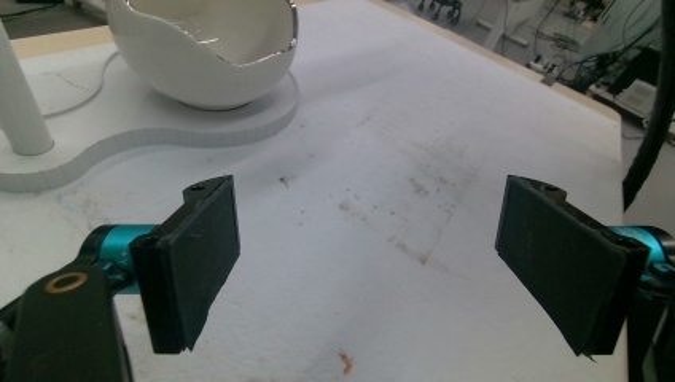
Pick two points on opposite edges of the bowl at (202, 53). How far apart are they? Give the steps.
True size: about 12.1 cm
Opposite edges: (121, 54), (293, 54)
Apparent size = 293 - 121 = 172 px
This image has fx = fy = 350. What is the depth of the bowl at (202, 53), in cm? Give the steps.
Depth = focal length * true size / apparent size = 350 * 12.1 / 172 = 24.6 cm
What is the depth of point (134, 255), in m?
0.068
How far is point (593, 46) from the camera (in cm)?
294.2
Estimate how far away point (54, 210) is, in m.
0.206
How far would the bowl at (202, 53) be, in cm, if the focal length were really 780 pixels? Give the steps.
Depth = focal length * true size / apparent size = 780 * 12.1 / 172 = 54.9 cm
